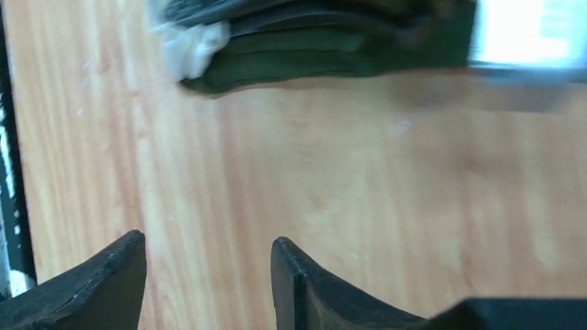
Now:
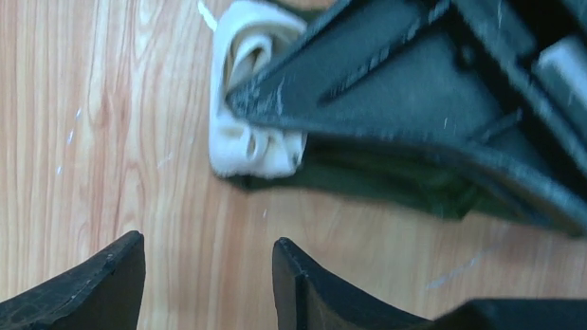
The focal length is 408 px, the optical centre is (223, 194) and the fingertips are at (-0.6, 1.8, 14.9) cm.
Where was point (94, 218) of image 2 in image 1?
[114, 142]
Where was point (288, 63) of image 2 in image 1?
out of view
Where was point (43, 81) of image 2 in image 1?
[55, 49]
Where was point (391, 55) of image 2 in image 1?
out of view
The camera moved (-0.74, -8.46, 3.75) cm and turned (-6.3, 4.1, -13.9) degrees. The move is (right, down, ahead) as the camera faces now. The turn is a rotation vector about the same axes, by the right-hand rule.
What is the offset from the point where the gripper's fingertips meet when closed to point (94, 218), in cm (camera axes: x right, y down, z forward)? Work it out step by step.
Same point in image 1: (114, 142)
Lens distortion: small
Without the rotation = (114, 142) rotated by (6.3, -4.1, 13.9) degrees = (101, 65)
Shift in y = 65 − 218 = -153 px
Pixels from centre = 65 − 194 = -129 px
Depth = (focal length × move down − pixels from centre × move ahead) ÷ shift = (408 × (-8.46) − (-129) × 3.75) ÷ (-153) = (-3451.68 − (-483.75)) ÷ (-153) = -2967.93 ÷ (-153) = 19.4 cm
Right of the camera = (x − centre x) × depth ÷ focal length = (94 − 223) × 19.4 ÷ 408 = -6.1 cm
Down from the camera = (y − centre y) × depth ÷ focal length = (218 − 194) × 19.4 ÷ 408 = 1.1 cm
From the fingertips = (right, down, depth) − fingertips = (-6.1, 1.1, 19.4) − (-0.6, 1.8, 14.9) = (-5.5, -0.7, 4.5) cm
Between the fingers? no
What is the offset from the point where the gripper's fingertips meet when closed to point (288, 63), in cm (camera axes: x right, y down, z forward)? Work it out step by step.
Same point in image 1: out of view, so can't triangulate
Estimated depth ≈ 14.6 cm
Right of the camera = (x − centre x) × depth ÷ focal length = (288 − 223) × 14.6 ÷ 408 = 2.3 cm
Down from the camera = (y − centre y) × depth ÷ focal length = (63 − 194) × 14.6 ÷ 408 = -4.7 cm
From the fingertips = (right, down, depth) − fingertips = (2.3, -4.7, 14.6) − (-0.6, 1.8, 14.9) = (2.9, -6.5, -0.3) cm
Between the fingers? no
